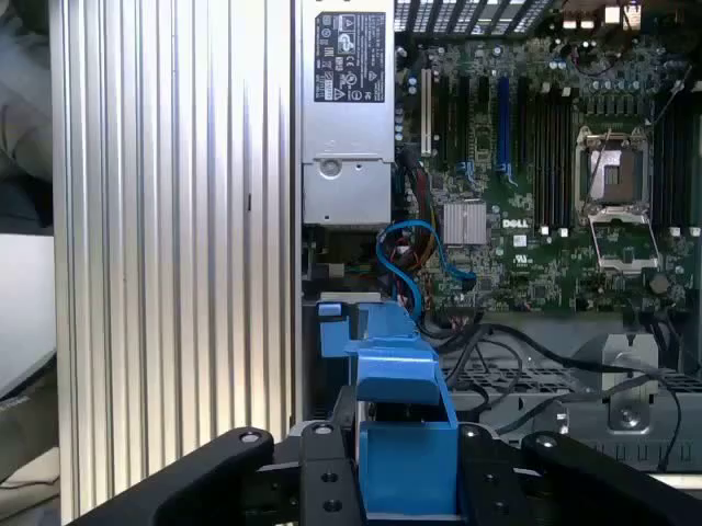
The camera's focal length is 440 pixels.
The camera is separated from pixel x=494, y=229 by 453 mm.
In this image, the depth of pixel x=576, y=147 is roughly 448 mm.
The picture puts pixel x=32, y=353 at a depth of 548 mm.
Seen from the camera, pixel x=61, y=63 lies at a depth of 461 mm.
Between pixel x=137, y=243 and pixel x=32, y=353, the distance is 243 mm.
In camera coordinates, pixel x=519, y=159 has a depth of 446 mm.
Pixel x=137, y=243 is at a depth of 458 mm.
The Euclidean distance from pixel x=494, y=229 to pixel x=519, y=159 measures 76 mm.
